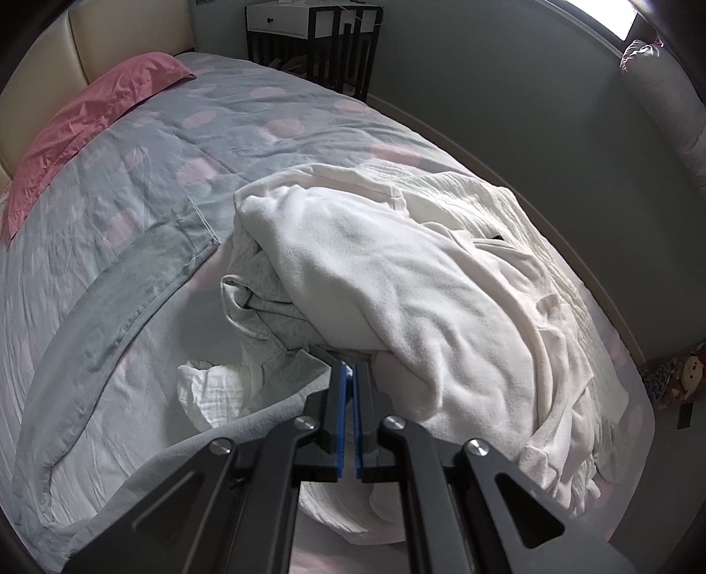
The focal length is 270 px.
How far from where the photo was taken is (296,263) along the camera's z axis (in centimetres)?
19.1

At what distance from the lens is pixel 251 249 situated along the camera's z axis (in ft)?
0.75

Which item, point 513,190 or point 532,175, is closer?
point 532,175

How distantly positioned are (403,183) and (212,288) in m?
0.25

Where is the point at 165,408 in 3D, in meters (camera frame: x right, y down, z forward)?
(-0.187, 0.112, 0.211)

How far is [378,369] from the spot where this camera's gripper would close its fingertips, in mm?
68

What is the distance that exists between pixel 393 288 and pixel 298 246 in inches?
2.98

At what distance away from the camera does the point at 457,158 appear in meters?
1.11

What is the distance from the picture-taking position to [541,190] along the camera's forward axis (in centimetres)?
89.1

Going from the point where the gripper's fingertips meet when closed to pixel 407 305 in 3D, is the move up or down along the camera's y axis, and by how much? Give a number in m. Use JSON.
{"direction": "up", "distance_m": 0.031}

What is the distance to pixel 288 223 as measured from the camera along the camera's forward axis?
0.20 m

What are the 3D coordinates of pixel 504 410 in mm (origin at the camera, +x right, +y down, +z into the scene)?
(111, 81, 160)

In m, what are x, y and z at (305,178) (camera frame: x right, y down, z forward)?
(-0.044, -0.118, 0.247)

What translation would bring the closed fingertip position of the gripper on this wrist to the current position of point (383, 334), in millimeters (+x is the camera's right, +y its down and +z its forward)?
(21, -12, 51)

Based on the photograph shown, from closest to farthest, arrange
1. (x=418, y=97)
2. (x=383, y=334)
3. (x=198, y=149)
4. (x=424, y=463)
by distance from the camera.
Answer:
(x=424, y=463) < (x=383, y=334) < (x=198, y=149) < (x=418, y=97)

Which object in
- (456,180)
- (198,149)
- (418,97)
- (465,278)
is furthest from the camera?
(418,97)

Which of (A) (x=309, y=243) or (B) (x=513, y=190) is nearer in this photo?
(A) (x=309, y=243)

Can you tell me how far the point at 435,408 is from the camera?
0.547ft

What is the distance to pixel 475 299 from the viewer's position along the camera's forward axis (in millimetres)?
197

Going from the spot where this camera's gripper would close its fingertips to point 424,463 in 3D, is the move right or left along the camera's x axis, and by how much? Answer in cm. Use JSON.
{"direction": "right", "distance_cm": 1.8}

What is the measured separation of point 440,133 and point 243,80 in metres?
0.95

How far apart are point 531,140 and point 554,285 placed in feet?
2.88

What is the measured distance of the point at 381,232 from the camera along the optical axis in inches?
8.21

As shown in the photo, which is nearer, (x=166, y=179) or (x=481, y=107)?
(x=166, y=179)

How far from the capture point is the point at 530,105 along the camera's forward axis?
2.137 ft

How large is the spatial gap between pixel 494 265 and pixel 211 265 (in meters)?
0.30

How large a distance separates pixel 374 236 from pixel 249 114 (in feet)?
1.30
